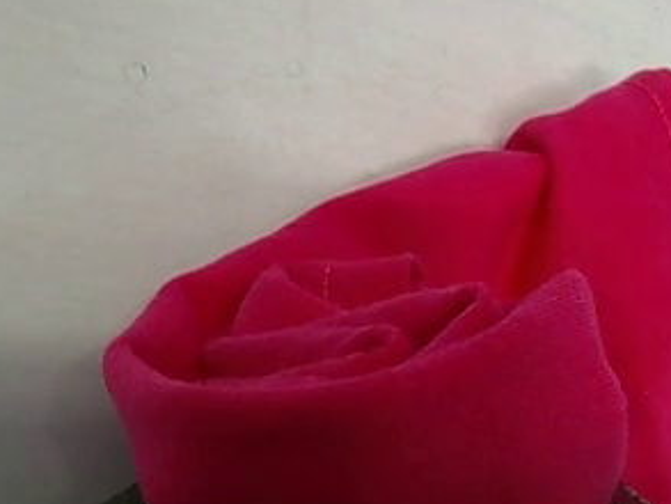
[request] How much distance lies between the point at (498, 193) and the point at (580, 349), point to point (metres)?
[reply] 0.07
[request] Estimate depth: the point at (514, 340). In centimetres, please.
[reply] 10
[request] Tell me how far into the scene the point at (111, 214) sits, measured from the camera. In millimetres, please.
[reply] 150
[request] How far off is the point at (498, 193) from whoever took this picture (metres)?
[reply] 0.18
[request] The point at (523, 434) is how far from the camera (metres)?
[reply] 0.10
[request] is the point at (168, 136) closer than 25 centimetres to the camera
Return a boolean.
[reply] true
